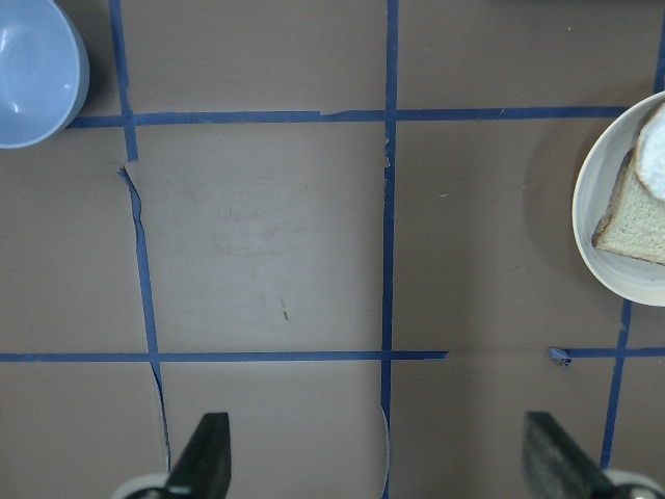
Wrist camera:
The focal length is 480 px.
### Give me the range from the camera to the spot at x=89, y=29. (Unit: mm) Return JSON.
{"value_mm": 423}

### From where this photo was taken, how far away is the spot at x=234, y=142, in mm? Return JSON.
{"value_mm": 446}

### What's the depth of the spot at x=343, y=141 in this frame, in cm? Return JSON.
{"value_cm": 44.5}

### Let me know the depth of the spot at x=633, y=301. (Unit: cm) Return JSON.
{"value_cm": 48.0}

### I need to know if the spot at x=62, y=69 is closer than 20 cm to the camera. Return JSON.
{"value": false}

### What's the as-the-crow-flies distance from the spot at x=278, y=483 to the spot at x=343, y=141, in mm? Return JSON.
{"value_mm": 377}

